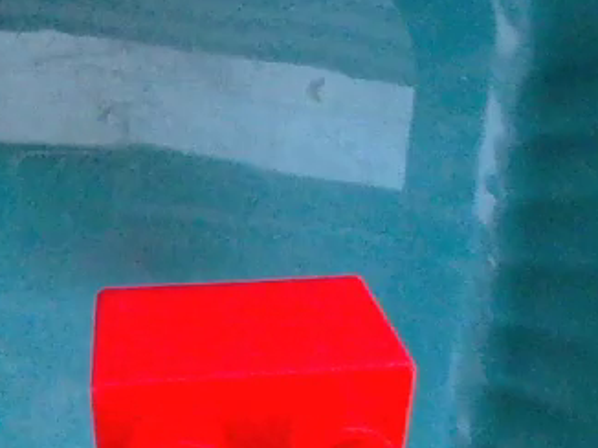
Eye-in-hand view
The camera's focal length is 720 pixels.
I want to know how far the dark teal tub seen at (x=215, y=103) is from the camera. Approximately 165mm
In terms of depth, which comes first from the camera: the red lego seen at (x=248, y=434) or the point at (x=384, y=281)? The red lego seen at (x=248, y=434)
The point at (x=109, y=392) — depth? Approximately 69mm
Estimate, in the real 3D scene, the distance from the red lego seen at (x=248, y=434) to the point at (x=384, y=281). Approximately 112mm
